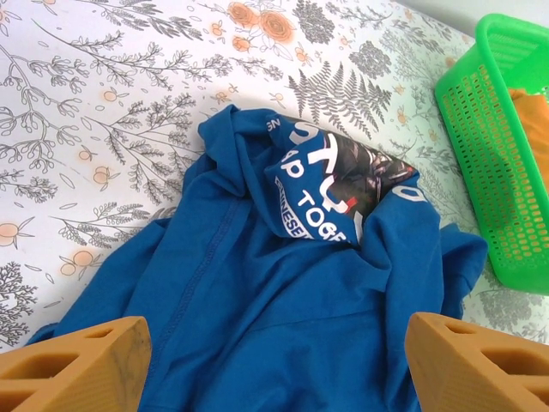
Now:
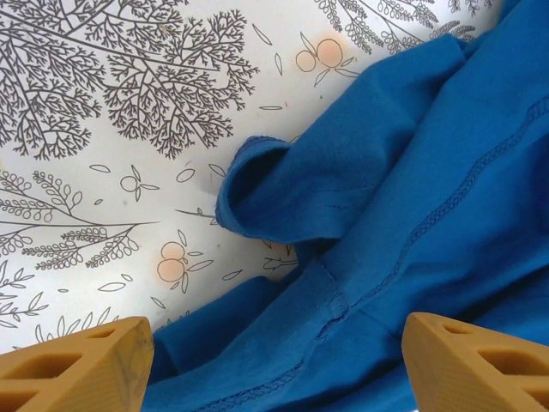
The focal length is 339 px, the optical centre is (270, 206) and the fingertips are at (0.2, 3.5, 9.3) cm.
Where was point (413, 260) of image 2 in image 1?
[173, 358]
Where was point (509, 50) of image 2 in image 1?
[185, 219]
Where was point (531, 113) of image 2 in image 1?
[211, 245]
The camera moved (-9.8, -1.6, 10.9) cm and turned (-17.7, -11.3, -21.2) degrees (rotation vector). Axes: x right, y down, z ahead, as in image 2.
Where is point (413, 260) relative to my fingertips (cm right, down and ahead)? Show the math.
Same point in image 1: (173, 358)
Lens distortion: small
Corrected for the turn = (173, 358) rotated by (17.7, 11.3, 21.2) degrees = (221, 215)
Shift in x = 221 - 413 = -192 px
Pixels from centre = 221 - 270 = -49 px
Depth = (focal length * move right - pixels from centre * move ahead) / shift = (339 * (-9.8) - (-49) * 10.9) / (-192) = (-3322.2 - (-534.1)) / (-192) = -2788.1 / (-192) = 14.5 cm
Right of the camera = (x - centre x) * depth / focal length = (413 - 270) * 14.5 / 339 = 6.1 cm
Down from the camera = (y - centre y) * depth / focal length = (260 - 206) * 14.5 / 339 = 2.3 cm
Offset = (right, down, depth) - fingertips = (6.1, 2.3, 14.5) - (0.2, 3.5, 9.3) = (5.9, -1.2, 5.2) cm
Between the fingers? no
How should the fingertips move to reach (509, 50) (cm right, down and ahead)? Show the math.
Same point in image 1: (185, 219)
Lens distortion: small
Corrected for the turn = (185, 219) rotated by (17.7, 11.3, 21.2) degrees = (271, 95)
Shift in x = 271 - 509 = -238 px
Pixels from centre = 271 - 270 = 1 px
Depth = (focal length * move right - pixels from centre * move ahead) / shift = (339 * (-9.8) - 1 * 10.9) / (-238) = (-3322.2 - 10.9) / (-238) = -3333.1 / (-238) = 14.0 cm
Right of the camera = (x - centre x) * depth / focal length = (509 - 270) * 14.0 / 339 = 9.9 cm
Down from the camera = (y - centre y) * depth / focal length = (50 - 206) * 14.0 / 339 = -6.4 cm
Offset = (right, down, depth) - fingertips = (9.9, -6.4, 14.0) - (0.2, 3.5, 9.3) = (9.7, -9.9, 4.7) cm
Between the fingers? no
